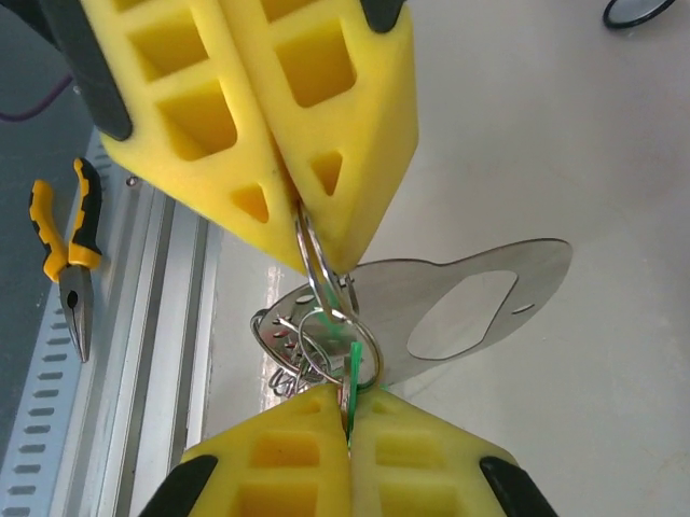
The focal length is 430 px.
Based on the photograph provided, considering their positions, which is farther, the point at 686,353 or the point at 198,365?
the point at 198,365

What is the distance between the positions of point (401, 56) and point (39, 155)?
0.40 m

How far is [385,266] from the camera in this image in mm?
256

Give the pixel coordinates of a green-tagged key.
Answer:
[353,372]

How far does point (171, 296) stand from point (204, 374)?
6.0 centimetres

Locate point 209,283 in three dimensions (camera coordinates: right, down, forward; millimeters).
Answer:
(-88, 17, 278)

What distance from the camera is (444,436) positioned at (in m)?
0.07

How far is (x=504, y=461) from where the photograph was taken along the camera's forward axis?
0.06 m

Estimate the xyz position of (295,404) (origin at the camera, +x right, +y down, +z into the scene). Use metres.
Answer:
(-0.009, 0.028, 0.081)

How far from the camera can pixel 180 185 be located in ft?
0.22

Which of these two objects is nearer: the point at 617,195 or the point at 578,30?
the point at 617,195

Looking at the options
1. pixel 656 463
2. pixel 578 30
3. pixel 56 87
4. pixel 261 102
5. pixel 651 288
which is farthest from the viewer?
pixel 56 87

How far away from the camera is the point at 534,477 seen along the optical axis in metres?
0.20

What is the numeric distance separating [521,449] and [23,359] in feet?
1.02

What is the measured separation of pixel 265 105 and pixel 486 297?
0.20 metres

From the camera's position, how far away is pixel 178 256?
0.29 meters

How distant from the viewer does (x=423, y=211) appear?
26.9 cm

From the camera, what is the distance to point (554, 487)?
198 mm
